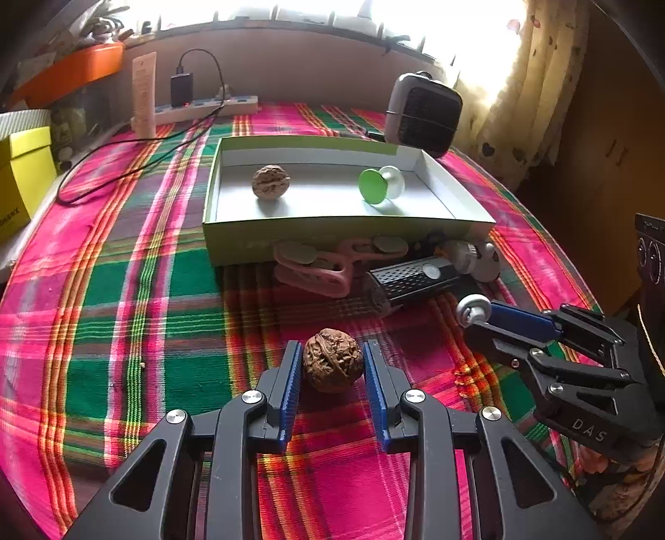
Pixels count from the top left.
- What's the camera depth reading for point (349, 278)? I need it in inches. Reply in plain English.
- In this image, the depth of point (349, 278) is roughly 5.8 inches.
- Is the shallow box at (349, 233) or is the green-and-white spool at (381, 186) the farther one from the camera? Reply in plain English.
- Out of the shallow box at (349, 233) and the green-and-white spool at (381, 186), the one further from the camera is the green-and-white spool.
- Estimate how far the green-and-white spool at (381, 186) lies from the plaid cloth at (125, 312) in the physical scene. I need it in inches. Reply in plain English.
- Straight-line distance, the plaid cloth at (125, 312) to the green-and-white spool at (381, 186): 8.6 inches.
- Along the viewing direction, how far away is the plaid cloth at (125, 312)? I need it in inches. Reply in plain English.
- From where the picture was taken, the plaid cloth at (125, 312) is about 4.7 inches away.
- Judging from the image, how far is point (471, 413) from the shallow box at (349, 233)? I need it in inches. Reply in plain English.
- Measured point to point, point (471, 413) and the shallow box at (349, 233) are 4.9 inches apart.
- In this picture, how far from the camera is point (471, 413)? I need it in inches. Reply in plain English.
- Along the camera's viewing axis, point (471, 413) is 2.7 inches out.
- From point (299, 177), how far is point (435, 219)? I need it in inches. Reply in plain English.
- The estimated distance from point (435, 219) to point (299, 177) is 5.5 inches.
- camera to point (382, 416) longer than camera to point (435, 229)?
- nope
